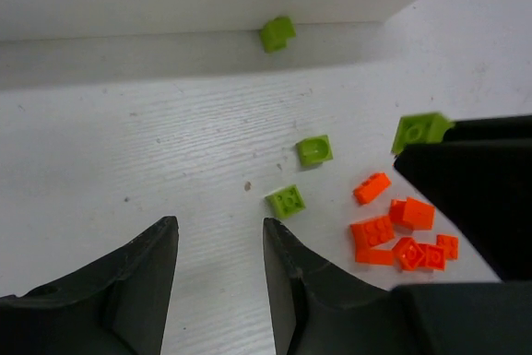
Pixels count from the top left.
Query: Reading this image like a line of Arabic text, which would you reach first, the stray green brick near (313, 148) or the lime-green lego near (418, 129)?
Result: the lime-green lego
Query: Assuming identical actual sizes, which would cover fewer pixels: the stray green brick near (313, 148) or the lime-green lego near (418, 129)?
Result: the stray green brick
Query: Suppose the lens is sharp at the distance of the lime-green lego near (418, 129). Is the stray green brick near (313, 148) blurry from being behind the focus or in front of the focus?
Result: behind the focus
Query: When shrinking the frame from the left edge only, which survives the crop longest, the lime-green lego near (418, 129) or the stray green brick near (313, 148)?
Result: the lime-green lego
